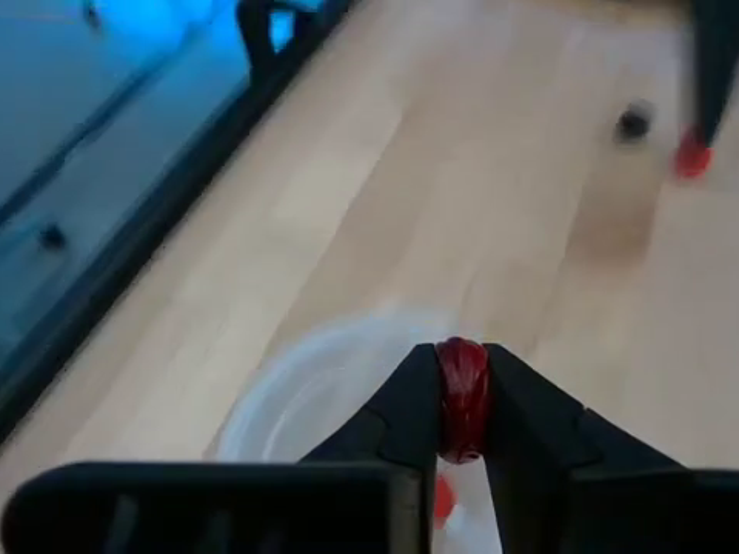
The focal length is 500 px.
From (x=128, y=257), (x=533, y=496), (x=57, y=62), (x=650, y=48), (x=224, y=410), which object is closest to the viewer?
(x=533, y=496)

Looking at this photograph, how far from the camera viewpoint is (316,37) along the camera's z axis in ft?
1.390

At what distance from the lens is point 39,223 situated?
1.448m

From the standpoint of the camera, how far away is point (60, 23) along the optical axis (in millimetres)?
2009

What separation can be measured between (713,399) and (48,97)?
2.073 m

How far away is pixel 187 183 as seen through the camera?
34.0 centimetres

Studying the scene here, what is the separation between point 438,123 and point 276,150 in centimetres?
12.1

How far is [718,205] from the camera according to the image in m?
0.306

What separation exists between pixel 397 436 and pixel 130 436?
24.4 centimetres

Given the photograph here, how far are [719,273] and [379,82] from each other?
283 mm

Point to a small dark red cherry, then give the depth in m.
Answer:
(461, 397), 0.094 m

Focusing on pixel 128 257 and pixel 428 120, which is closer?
pixel 128 257

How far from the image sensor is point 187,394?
0.902 feet

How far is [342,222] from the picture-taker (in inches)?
12.96

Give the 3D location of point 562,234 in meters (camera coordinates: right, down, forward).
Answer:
(0.123, -0.027, 0.306)

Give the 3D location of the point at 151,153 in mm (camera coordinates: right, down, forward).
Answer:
(-652, -373, 1563)

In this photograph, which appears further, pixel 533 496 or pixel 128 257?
pixel 128 257

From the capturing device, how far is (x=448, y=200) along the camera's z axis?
0.330m
